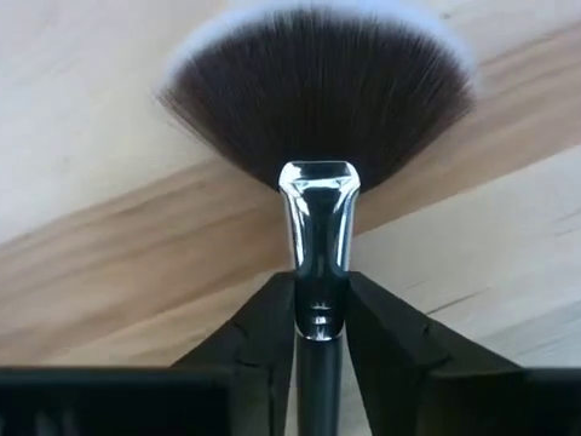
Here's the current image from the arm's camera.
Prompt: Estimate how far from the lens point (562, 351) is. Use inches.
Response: approx. 4.4 inches

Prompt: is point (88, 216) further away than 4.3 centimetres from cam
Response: yes

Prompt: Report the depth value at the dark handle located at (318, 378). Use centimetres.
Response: approx. 10.2 centimetres

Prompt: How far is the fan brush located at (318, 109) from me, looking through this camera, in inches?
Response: approx. 3.5 inches

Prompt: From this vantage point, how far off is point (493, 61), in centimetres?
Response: approx. 9.4 centimetres

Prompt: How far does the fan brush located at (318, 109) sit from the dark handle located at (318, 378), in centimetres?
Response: approx. 6.8 centimetres

